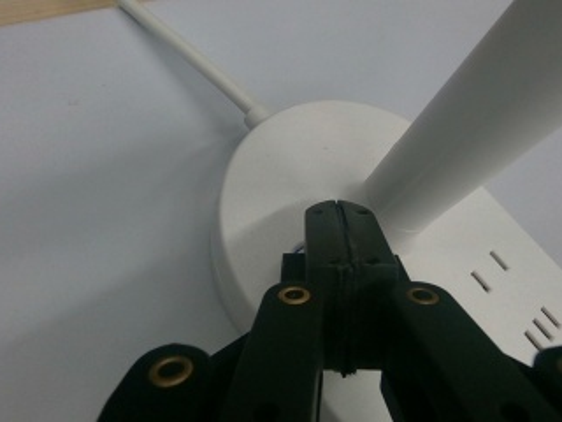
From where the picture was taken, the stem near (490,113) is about 2.7 inches away.
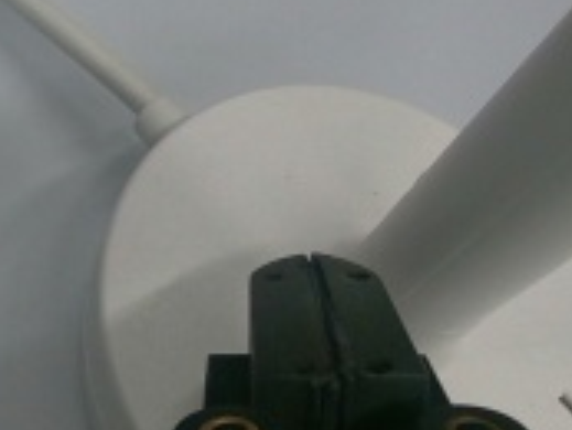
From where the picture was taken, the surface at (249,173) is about 5.2 inches away.
